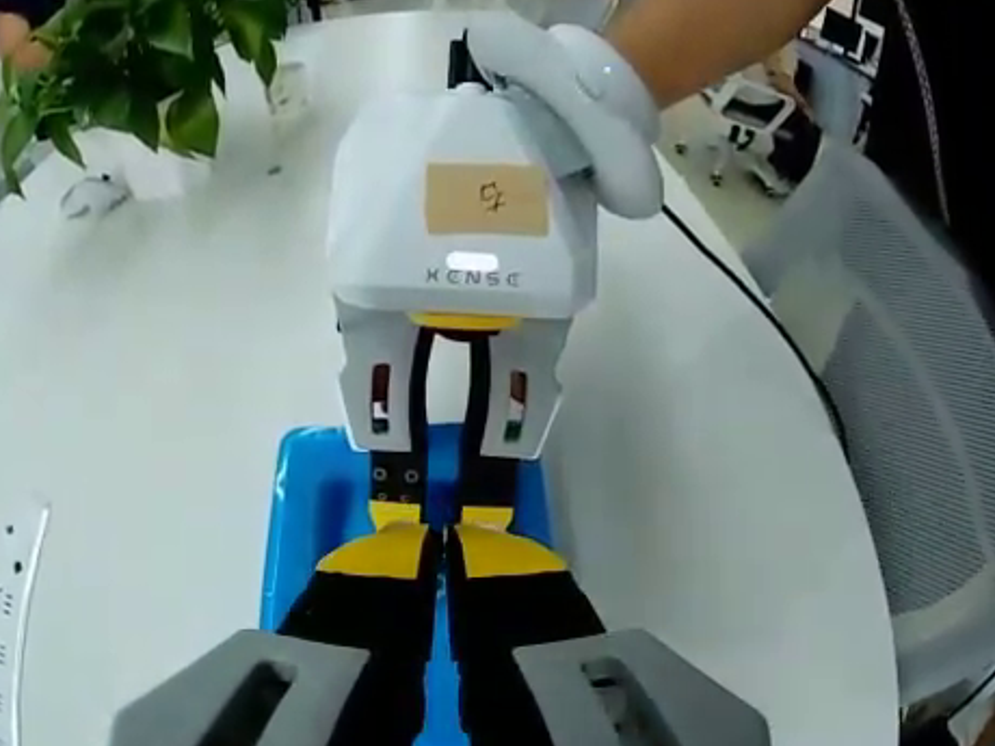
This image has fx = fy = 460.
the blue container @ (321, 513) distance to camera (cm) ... 23
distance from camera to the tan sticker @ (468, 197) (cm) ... 9
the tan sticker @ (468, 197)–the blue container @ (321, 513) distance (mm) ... 198
